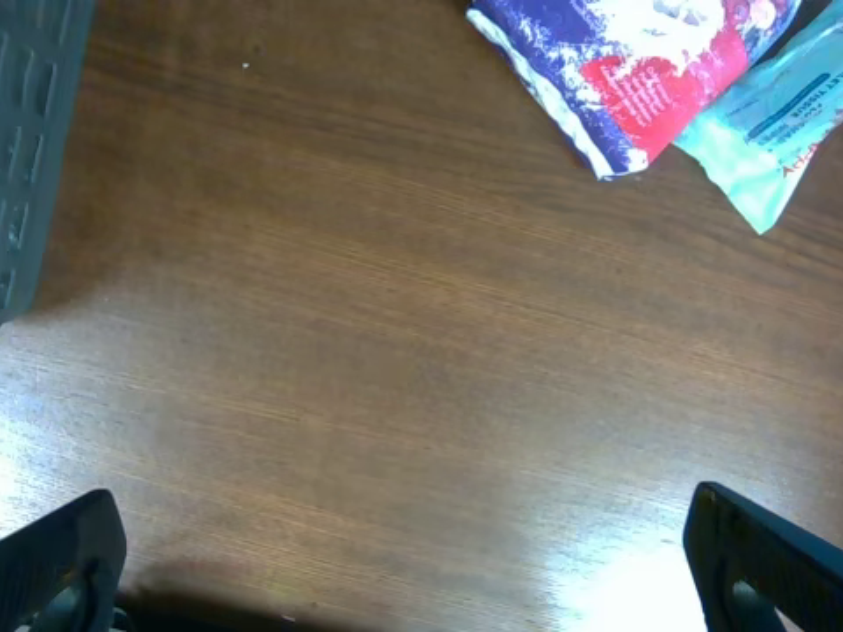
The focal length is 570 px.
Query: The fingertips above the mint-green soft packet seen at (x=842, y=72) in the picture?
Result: no
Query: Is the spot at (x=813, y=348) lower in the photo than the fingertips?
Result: no
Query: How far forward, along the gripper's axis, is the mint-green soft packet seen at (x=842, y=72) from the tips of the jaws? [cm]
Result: ~26.1 cm
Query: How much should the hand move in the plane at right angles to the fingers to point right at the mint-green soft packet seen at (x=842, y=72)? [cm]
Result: 23.3 cm to the right and 5.7 cm up
